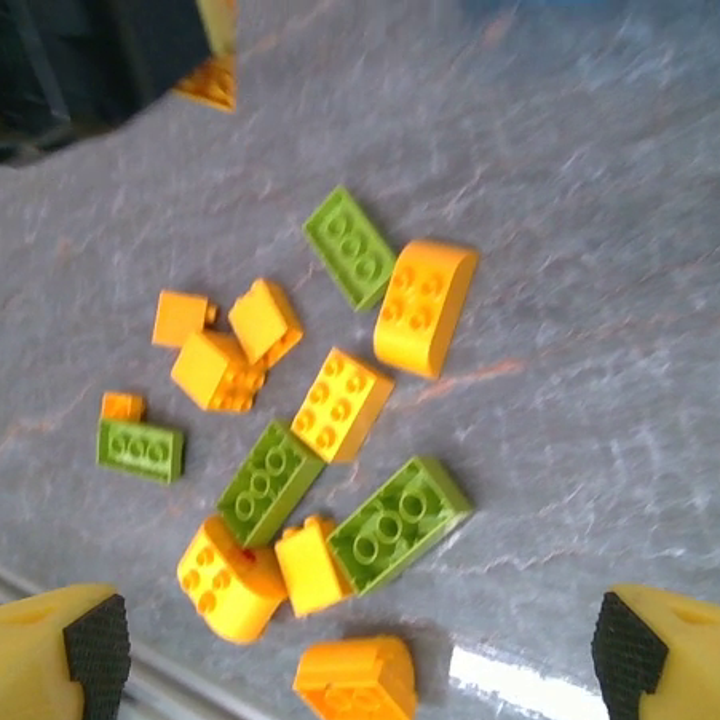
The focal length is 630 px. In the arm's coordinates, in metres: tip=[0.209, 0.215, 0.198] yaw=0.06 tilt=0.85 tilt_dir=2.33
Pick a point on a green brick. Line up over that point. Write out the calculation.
Green brick: at (412, 511)
Going straight down, the gripper lands at: (643, 527)
Error right in the picture ≈ -0.094 m
Error up in the picture ≈ 0.005 m
Picture right, in the arm's axes = (cos(yaw), sin(yaw)) = (cos(0.06), sin(0.06)) = (0.998, 0.060)
Picture up, in the arm's axes = (-sin(yaw), cos(yaw)) = (-0.060, 0.998)
Move = error right × picture right + error up × picture up = -0.094 × (0.998, 0.060) + 0.005 × (-0.060, 0.998) = (-0.094, -0.001) m
Goal = tip + move = (0.209, 0.215) + (-0.094, -0.001) = (0.115, 0.214) m
Length of the move = √((-0.094)² + (-0.001)²) = 0.094 m
Lined up to begin with (within 0.02 m)? 0.094 ≥ 0.02, so no
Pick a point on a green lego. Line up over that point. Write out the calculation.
Green lego: at (281, 466)
Going straight down, the gripper lands at: (643, 527)
Error right in the picture ≈ -0.167 m
Error up in the picture ≈ 0.026 m
Picture right, in the arm's axes = (cos(yaw), sin(yaw)) = (cos(0.06), sin(0.06)) = (0.998, 0.060)
Picture up, in the arm's axes = (-sin(yaw), cos(yaw)) = (-0.060, 0.998)
Move = error right × picture right + error up × picture up = -0.167 × (0.998, 0.060) + 0.026 × (-0.060, 0.998) = (-0.168, 0.016) m
Goal = tip + move = (0.209, 0.215) + (-0.168, 0.016) = (0.041, 0.231) m
Length of the move = √((-0.168)² + 0.016²) = 0.169 m
Lined up to begin with (within 0.02 m)? 0.169 ≥ 0.02, so no
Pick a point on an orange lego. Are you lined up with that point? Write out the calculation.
Orange lego: at (431, 280)
Going straight down, the gripper lands at: (643, 527)
Error right in the picture ≈ -0.079 m
Error up in the picture ≈ 0.109 m
Picture right, in the arm's axes = (cos(yaw), sin(yaw)) = (cos(0.06), sin(0.06)) = (0.998, 0.060)
Picture up, in the arm's axes = (-sin(yaw), cos(yaw)) = (-0.060, 0.998)
Move = error right × picture right + error up × picture up = -0.079 × (0.998, 0.060) + 0.109 × (-0.060, 0.998) = (-0.085, 0.104) m
Goal = tip + move = (0.209, 0.215) + (-0.085, 0.104) = (0.124, 0.319) m
Length of the move = √((-0.085)² + 0.104²) = 0.134 m
Lined up (within 0.02 m)? 0.134 ≥ 0.02, so no
